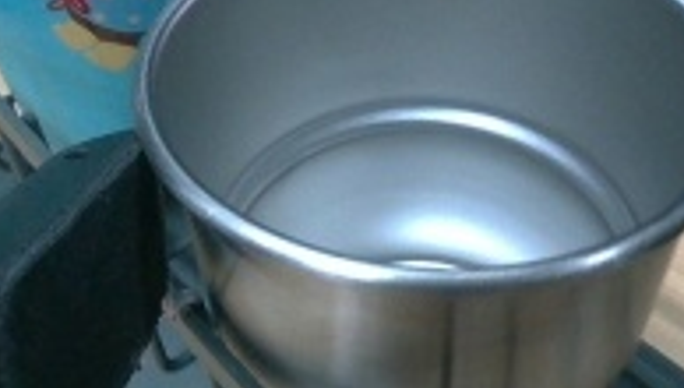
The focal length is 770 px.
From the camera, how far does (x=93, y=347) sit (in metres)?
0.08

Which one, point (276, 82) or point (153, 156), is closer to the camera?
point (153, 156)

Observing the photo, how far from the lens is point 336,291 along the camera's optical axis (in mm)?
75

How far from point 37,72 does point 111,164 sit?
10.5 cm

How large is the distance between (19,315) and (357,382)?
0.123ft

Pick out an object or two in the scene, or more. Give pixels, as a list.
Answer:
- empty steel cup (442,192)

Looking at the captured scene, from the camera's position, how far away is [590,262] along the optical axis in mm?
73

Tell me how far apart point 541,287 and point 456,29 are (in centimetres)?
7.8

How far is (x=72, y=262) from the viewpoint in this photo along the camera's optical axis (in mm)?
73

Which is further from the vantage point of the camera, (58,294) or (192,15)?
(192,15)

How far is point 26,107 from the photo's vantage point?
0.20 m

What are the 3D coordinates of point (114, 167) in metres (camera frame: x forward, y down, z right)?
(0.082, -0.003, -0.024)

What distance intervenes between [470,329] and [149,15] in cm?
11.5

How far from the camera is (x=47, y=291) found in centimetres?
6.9

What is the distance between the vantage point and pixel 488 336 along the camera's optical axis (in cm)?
7.8

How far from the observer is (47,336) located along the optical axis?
0.07 m

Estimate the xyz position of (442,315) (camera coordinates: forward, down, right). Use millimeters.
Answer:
(75, 12, 10)
